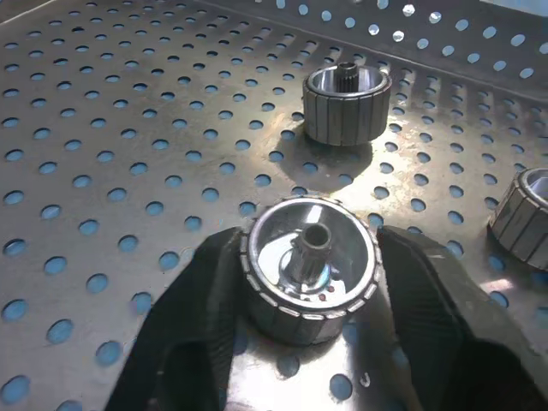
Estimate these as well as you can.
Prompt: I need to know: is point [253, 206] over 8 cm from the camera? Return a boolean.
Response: True

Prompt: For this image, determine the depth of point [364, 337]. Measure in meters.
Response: 0.096

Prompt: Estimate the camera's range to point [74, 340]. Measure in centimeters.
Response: 8.9

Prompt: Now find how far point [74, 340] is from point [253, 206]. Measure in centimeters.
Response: 6.9

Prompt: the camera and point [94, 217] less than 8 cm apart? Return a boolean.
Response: False

